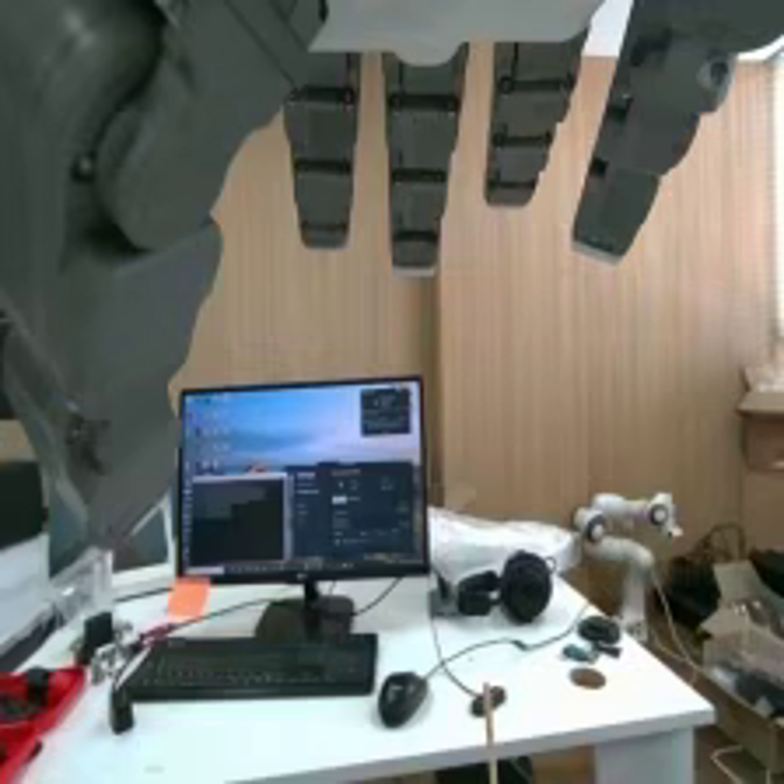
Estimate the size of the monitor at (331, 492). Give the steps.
Actual size ≈ 52.5 cm
Opposite edges: (181, 497), (426, 489)
Apparent size = √((426 − 181)² + (497 − 489)²) = 245 px
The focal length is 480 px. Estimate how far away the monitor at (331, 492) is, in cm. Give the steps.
Depth = focal length × actual size ÷ apparent size = 480 × 52.5 ÷ 245 = 102.9 cm
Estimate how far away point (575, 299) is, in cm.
265.3
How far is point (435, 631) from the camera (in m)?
0.975
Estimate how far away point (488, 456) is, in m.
2.597
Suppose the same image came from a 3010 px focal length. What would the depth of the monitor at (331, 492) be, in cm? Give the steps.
Depth = focal length × actual size ÷ apparent size = 3010 × 52.5 ÷ 245 = 645.0 cm
